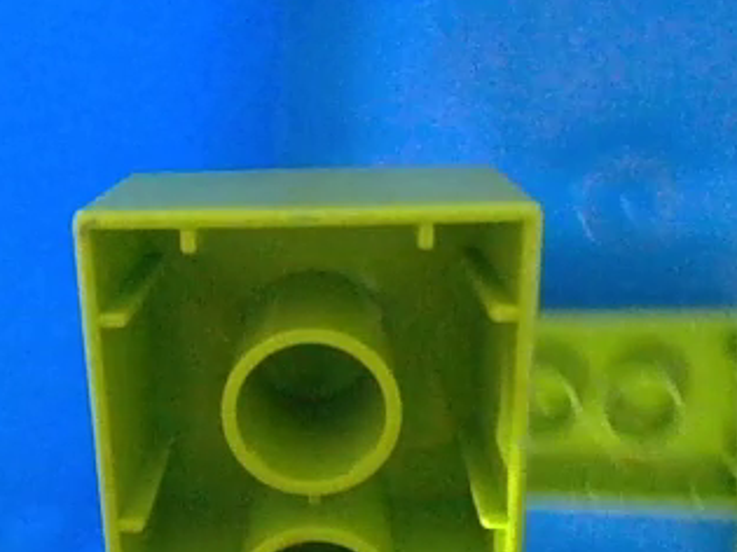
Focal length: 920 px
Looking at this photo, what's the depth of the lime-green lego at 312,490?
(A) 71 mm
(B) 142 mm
A
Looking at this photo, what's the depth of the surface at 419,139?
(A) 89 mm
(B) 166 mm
B
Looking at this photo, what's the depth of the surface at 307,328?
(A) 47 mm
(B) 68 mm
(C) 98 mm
B
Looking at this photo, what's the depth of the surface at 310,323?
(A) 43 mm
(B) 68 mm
B
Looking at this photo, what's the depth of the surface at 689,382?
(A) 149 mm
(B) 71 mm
A
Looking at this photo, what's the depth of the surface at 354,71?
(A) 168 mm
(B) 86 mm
A
